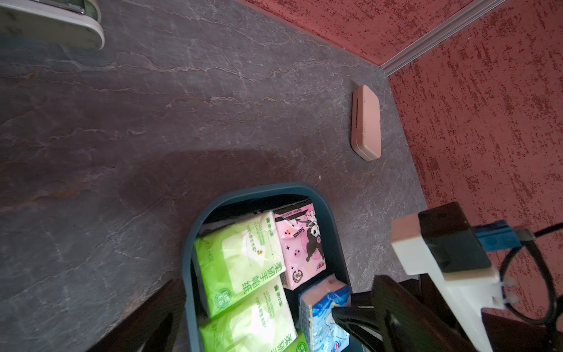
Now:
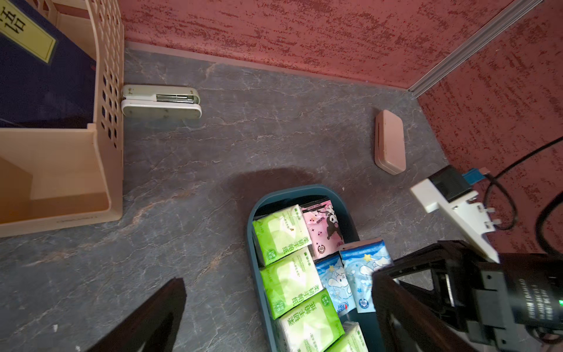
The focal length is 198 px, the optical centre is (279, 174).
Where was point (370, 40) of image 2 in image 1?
out of view
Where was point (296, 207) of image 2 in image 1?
[269, 215]
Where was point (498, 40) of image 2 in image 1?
[472, 28]
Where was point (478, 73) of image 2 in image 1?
[447, 60]
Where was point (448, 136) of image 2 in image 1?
[410, 122]
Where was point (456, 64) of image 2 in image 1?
[429, 47]
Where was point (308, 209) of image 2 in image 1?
[283, 216]
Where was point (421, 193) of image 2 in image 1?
moved
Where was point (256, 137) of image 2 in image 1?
[209, 98]
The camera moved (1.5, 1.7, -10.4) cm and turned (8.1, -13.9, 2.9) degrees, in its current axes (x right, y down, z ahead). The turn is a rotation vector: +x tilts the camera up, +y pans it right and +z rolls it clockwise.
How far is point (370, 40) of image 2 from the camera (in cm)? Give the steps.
Same point in image 1: out of view, so can't triangulate
Depth ≈ 50.1 cm
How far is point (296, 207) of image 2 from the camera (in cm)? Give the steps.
Same point in image 1: (269, 215)
Lens distortion: small
Without the rotation = (269, 215) rotated by (-8.1, 13.9, -2.9) degrees = (321, 246)
Shift in y = 246 - 207 = 39 px
Pixels from centre = 246 - 174 = 72 px
Depth = (focal length * move down - pixels from centre * move ahead) / shift = (198 * 1.7 - 72 * (-10.4)) / 39 = (336.6 - (-748.8)) / 39 = 1085.4 / 39 = 27.8 cm
